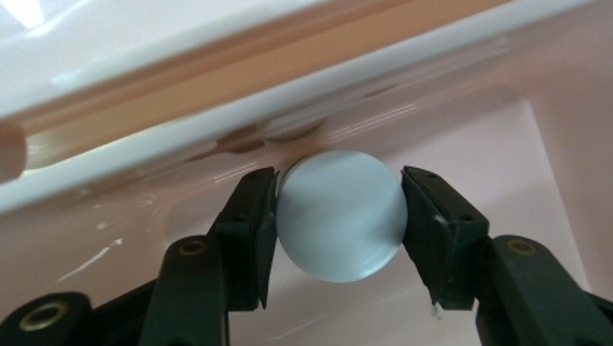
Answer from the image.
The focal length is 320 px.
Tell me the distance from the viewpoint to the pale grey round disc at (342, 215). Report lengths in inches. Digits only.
3.7
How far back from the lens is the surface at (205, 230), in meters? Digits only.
0.162
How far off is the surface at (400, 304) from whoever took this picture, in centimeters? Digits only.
17.0
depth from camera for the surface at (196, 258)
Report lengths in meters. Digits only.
0.067
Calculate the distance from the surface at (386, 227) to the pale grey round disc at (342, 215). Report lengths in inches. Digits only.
0.5
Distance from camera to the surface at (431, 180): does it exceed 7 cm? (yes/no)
Yes
